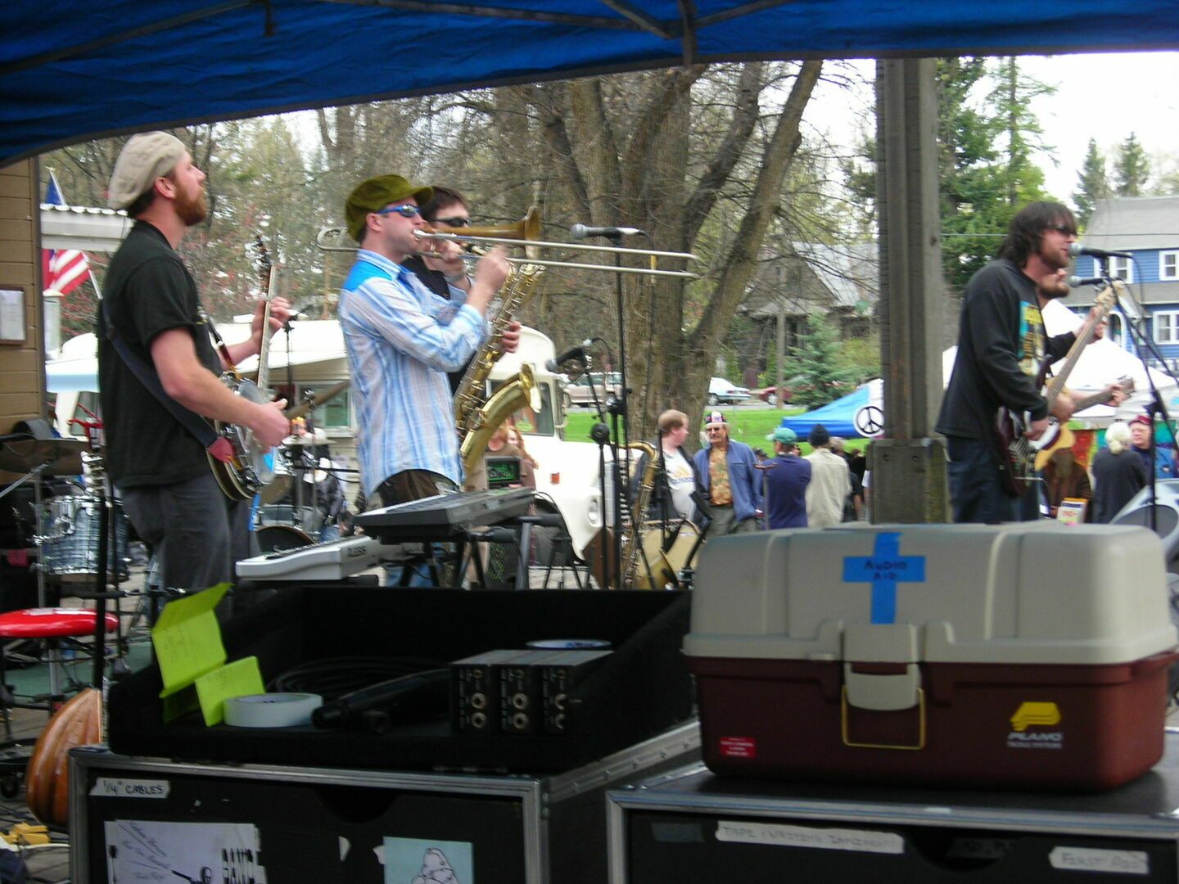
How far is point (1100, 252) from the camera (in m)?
8.124
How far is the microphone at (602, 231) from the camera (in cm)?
680.0
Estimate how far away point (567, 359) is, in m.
7.576
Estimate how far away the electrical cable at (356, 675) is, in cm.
272.0
